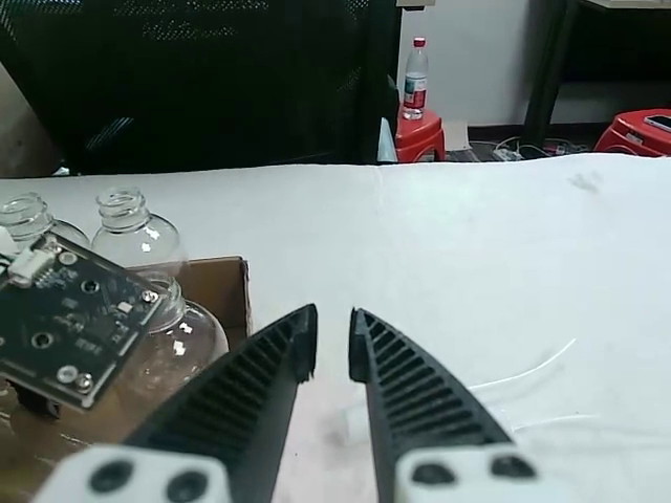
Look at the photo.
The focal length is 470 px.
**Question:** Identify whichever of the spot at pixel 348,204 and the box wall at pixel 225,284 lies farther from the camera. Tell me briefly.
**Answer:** The spot at pixel 348,204 lies farther out.

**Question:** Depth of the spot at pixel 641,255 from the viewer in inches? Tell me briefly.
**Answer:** The camera is 13.9 inches from the spot at pixel 641,255.

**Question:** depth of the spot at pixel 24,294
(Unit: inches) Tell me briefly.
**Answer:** Approximately 5.4 inches.

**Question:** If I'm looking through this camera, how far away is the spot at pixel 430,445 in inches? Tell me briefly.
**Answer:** It's 3.3 inches away.

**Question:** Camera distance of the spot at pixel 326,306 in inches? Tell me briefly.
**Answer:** I'd say 12.1 inches.

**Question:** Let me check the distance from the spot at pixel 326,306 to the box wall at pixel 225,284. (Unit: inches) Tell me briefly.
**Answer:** roughly 2.8 inches

